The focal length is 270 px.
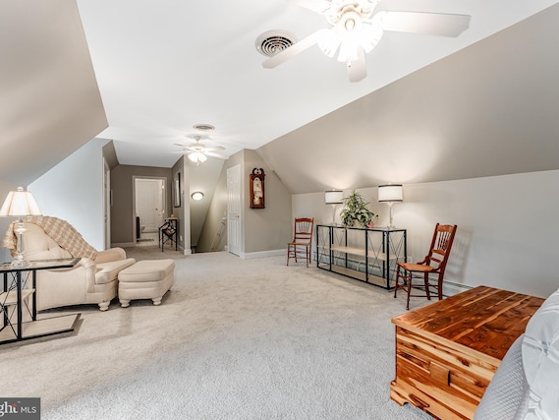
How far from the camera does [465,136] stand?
2.79 meters

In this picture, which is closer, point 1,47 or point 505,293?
point 1,47

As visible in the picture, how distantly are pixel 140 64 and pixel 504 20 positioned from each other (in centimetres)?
282

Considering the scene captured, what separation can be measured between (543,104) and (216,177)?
657cm

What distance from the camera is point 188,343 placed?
2232 mm

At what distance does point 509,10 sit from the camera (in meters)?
1.68

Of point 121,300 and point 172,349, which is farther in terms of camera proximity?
point 121,300

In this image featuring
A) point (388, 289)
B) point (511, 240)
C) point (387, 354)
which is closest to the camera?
point (387, 354)

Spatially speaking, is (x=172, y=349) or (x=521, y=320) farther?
(x=172, y=349)

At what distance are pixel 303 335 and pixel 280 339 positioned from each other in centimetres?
20

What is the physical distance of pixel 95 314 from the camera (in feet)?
9.38

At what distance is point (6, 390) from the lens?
167 centimetres

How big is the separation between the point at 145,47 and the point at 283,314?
268 cm

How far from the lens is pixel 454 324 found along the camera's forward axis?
4.92 feet

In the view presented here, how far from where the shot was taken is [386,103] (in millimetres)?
3021

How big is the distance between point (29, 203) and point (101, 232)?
2.84 m

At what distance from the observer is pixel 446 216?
11.1 feet

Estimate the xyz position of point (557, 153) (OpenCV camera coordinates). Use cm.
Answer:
(250, -50, 238)

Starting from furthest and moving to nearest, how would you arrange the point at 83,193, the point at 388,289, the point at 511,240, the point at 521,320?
the point at 83,193 → the point at 388,289 → the point at 511,240 → the point at 521,320

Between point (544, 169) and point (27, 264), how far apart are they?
15.9 feet

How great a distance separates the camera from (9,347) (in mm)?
2176

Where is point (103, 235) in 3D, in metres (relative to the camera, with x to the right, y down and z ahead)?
(-3.23, 0.47, 5.10)

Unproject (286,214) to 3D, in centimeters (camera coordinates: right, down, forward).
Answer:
(17, 12, 638)
